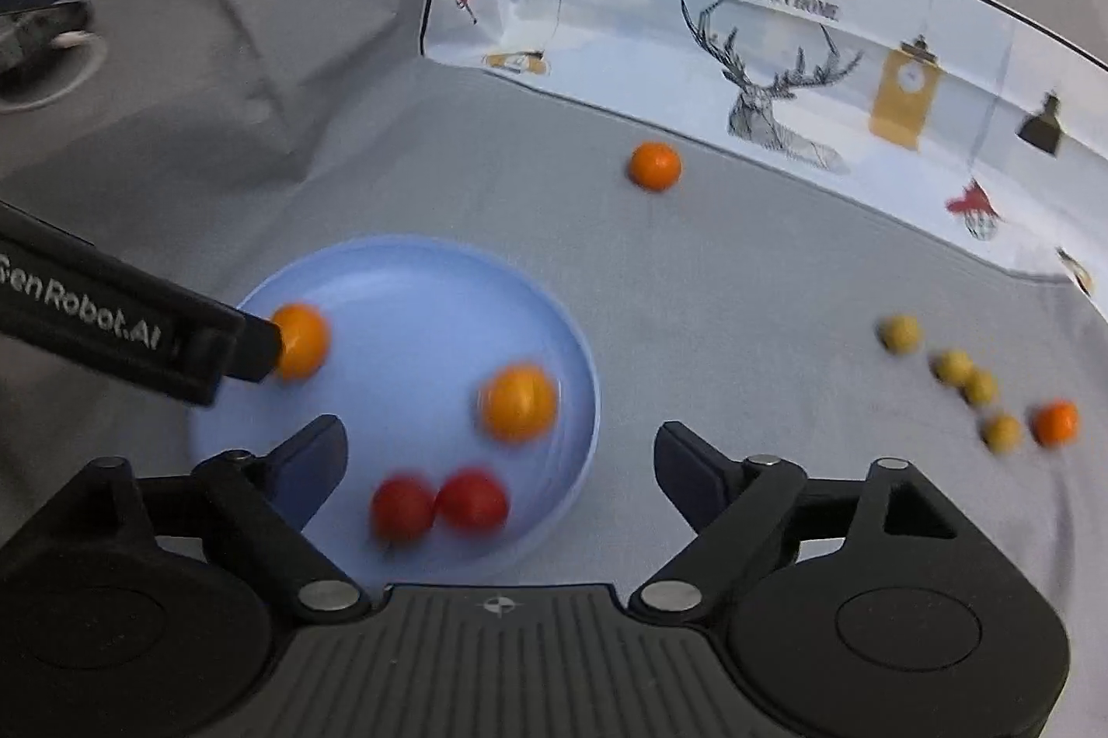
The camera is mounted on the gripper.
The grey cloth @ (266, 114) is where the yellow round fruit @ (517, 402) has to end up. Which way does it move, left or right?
Left.
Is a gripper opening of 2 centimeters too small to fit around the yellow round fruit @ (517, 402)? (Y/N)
Y.
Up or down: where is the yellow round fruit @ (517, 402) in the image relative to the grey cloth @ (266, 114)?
Down.
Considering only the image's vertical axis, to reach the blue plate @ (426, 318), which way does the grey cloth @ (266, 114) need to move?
Down.
